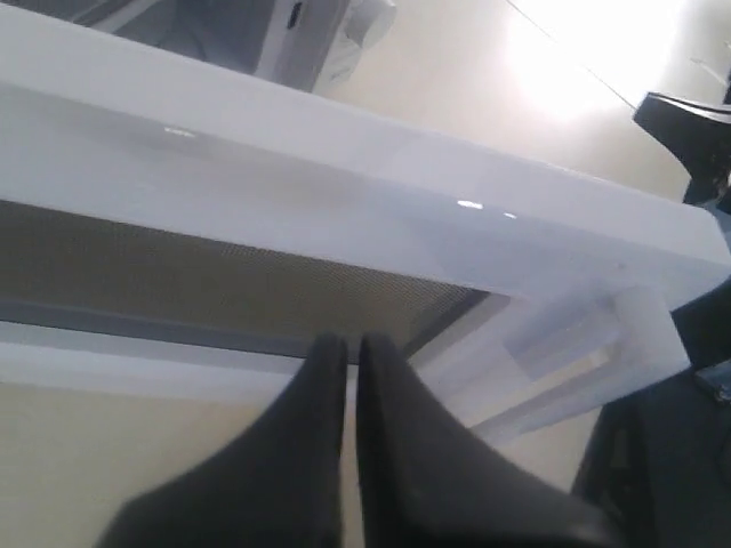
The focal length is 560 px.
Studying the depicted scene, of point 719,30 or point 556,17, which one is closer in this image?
point 556,17

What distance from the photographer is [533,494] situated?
0.060 m

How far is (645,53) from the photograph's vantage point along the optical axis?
36.11 inches

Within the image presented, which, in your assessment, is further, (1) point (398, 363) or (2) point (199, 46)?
(2) point (199, 46)

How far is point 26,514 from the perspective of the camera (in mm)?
311

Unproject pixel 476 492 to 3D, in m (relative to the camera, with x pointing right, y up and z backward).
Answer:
(0.012, -0.026, -0.060)

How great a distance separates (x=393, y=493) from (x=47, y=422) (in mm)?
343

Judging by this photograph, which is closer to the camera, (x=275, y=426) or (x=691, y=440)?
(x=275, y=426)

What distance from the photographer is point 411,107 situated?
0.622 metres

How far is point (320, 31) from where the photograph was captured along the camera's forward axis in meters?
0.461

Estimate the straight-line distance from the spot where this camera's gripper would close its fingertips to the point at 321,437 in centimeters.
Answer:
4.5

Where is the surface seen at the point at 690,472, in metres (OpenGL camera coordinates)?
(0.271, -0.185, -0.470)

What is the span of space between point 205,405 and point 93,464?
2.80 inches

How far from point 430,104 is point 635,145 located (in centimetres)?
30.7

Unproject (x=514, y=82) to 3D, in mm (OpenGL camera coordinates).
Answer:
(194, 213, -725)

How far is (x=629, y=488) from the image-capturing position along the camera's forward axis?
46.6 cm

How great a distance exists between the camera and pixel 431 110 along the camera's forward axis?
0.632m

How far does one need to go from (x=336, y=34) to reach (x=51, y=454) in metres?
0.359

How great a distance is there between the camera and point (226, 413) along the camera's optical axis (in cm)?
37.6

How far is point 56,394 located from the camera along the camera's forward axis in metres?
0.347

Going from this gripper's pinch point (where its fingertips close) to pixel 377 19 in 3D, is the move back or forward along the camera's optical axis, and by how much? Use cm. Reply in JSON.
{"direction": "forward", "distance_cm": 34.6}

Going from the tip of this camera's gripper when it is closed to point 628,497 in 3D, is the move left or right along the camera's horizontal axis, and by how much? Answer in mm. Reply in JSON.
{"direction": "right", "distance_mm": 214}

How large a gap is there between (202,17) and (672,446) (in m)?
0.530

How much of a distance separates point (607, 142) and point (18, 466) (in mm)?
702

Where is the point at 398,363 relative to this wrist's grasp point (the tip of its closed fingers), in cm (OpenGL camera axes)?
(0.5, 1.1, 1.9)

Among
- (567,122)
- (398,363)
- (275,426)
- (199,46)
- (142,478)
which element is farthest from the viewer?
(567,122)

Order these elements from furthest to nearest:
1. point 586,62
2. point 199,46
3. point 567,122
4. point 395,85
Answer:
point 586,62
point 567,122
point 395,85
point 199,46
